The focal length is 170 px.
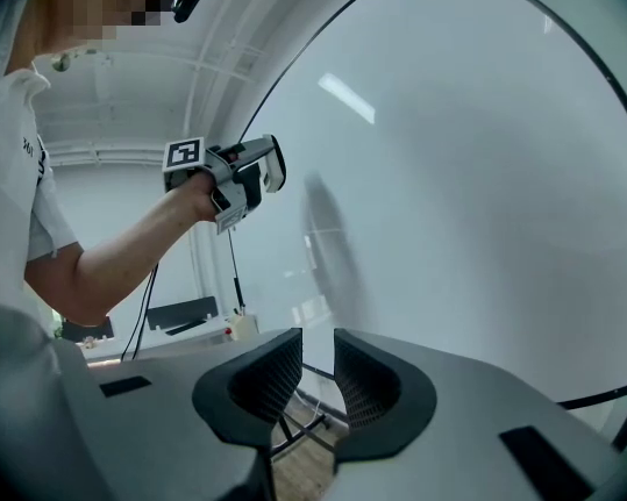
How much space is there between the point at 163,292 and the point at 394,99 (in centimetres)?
266.0

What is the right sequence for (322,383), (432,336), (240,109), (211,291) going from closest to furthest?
(432,336) → (322,383) → (240,109) → (211,291)

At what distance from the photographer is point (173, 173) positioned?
0.718 ft

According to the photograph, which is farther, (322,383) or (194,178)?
(322,383)

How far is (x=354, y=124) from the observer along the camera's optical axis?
0.894ft

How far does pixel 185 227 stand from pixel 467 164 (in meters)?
0.399

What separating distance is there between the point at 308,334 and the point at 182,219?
1.313 feet

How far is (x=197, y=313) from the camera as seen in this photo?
6.114 feet

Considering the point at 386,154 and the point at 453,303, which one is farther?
the point at 386,154

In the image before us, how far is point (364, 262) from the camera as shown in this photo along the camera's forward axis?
0.995 feet

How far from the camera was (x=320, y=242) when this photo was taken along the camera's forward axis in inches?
15.02

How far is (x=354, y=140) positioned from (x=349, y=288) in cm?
28.3

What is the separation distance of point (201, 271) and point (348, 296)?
234.9cm

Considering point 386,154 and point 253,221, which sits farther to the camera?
point 253,221

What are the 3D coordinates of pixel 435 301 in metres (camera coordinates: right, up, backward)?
(0.174, -0.076, -0.216)

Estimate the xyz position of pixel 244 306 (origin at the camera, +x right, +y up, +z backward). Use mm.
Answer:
(-297, -243, -722)

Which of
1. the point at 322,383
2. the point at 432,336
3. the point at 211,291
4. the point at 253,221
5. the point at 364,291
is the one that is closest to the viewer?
the point at 432,336

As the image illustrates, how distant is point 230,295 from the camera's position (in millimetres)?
2144

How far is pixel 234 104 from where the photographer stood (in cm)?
184.3

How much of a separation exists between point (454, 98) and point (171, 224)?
17.12 inches

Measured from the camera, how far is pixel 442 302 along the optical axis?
0.208 meters

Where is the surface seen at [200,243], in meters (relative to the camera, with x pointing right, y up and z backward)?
(-1.522, 0.078, -2.153)

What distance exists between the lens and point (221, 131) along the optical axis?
7.537 ft
